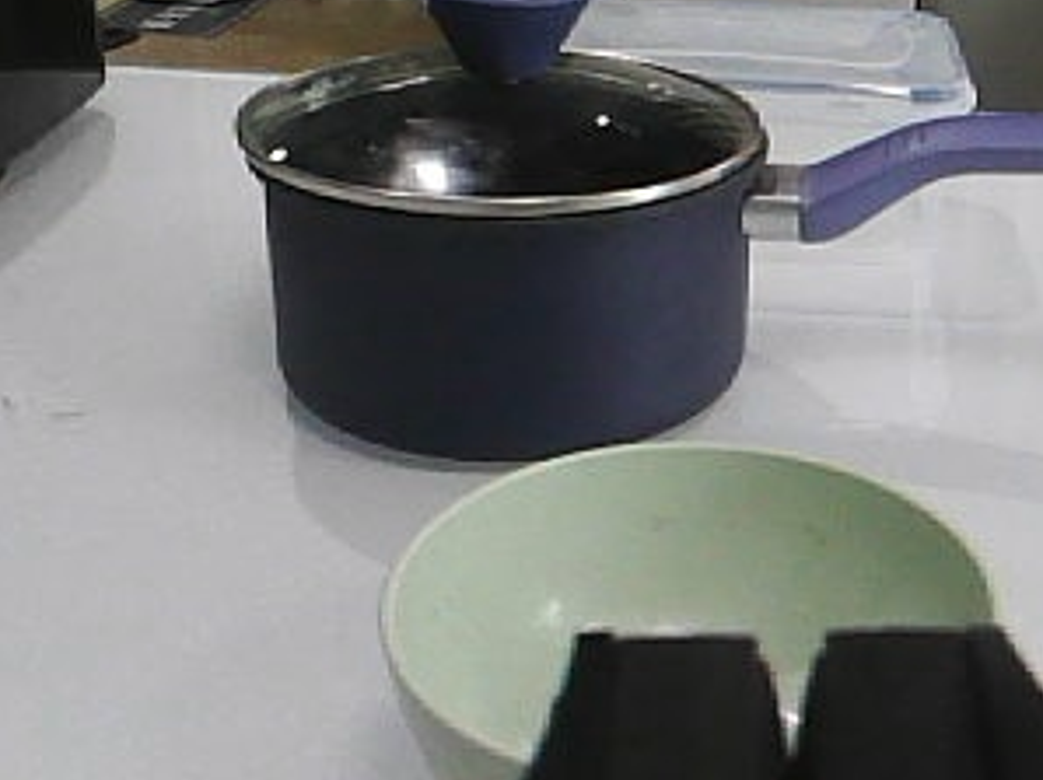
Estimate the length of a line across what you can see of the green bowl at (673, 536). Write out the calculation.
Actual size ≈ 13.1 cm
Edges: (397, 675), (930, 514)
Apparent size = √((930 - 397)² + (675 - 514)²) = 557 px
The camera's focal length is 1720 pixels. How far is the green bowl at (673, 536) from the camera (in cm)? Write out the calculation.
Depth = focal length · actual size / apparent size = 1720 · 13.1 / 557 = 40.5 cm
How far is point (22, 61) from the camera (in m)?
0.767
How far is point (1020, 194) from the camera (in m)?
0.805
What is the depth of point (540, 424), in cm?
54.1
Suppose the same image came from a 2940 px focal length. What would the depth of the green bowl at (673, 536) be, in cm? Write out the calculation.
Depth = focal length · actual size / apparent size = 2940 · 13.1 / 557 = 69.1 cm
